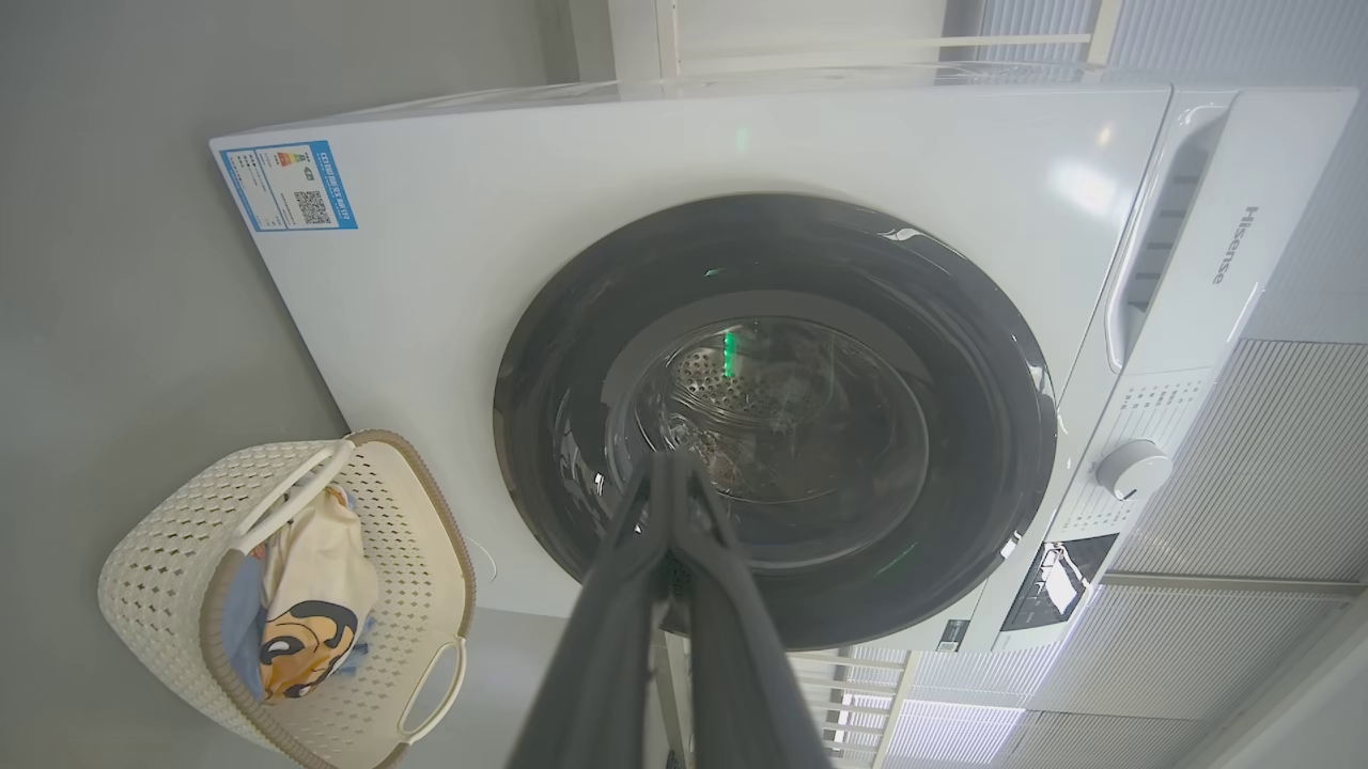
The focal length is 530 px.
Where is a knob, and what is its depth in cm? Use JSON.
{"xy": [1133, 471], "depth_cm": 41.3}
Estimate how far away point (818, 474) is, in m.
0.53
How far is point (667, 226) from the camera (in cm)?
34.6
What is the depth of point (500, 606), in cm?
66.9
